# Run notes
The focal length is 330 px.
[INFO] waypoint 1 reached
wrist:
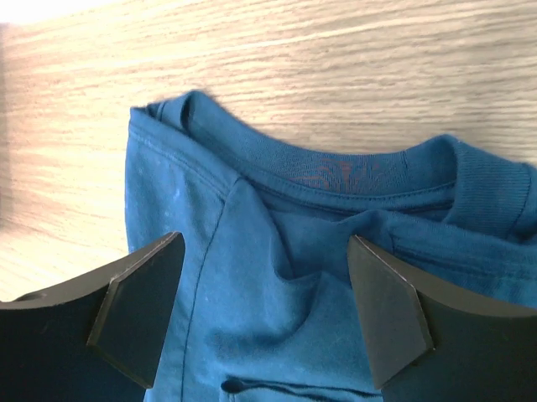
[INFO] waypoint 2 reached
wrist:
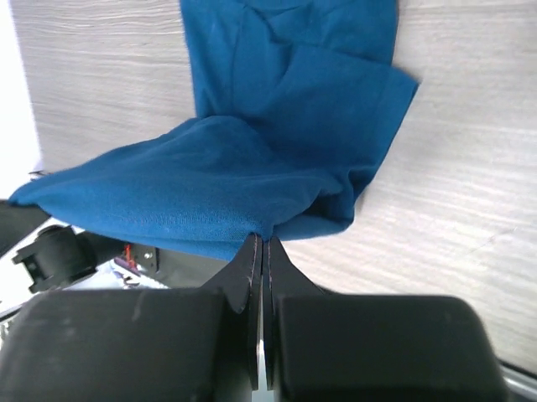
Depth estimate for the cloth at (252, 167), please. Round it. 0.28 m.
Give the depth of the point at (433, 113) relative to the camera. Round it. 0.27 m.
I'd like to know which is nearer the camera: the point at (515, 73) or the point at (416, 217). The point at (515, 73).
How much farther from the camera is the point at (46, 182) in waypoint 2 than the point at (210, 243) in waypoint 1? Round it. 0.04 m.
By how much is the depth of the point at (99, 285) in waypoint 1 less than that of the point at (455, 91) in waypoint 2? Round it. 0.17 m.
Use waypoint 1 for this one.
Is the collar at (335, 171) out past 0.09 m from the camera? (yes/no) Yes.
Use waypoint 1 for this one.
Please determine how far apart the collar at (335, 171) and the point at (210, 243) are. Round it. 0.08 m.
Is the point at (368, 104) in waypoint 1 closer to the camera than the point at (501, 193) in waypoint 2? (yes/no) Yes.
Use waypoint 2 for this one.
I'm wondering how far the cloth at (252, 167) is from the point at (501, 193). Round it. 0.20 m.
